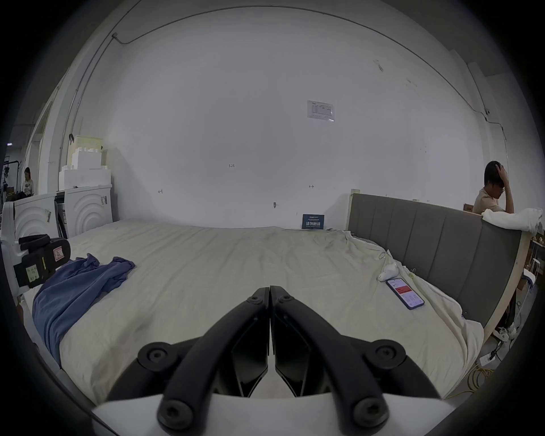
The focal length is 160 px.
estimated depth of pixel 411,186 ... 1.21 m
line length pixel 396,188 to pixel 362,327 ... 1.42 m
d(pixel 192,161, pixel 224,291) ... 1.07 m
